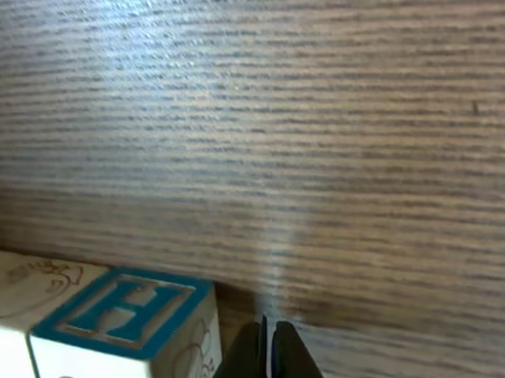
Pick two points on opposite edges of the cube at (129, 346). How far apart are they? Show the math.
Physical size ≈ 4.2 cm
Edges: (31, 346), (220, 346)
Size in pixels = 220 - 31 = 189 px
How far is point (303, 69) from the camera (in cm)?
8.4
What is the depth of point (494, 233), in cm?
8.3
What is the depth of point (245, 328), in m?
0.087
